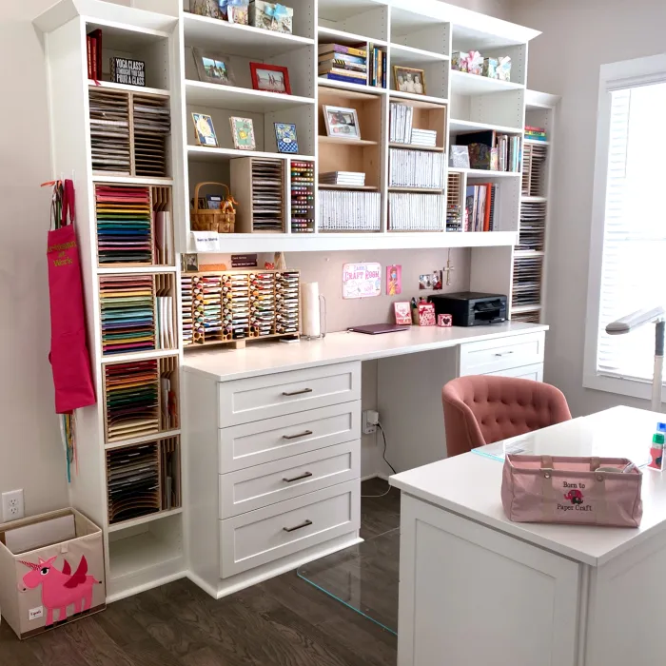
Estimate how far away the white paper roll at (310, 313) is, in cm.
366.0
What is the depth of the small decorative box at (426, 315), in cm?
424.6
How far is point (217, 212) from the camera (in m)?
3.104
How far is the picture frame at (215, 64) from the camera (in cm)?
308.0
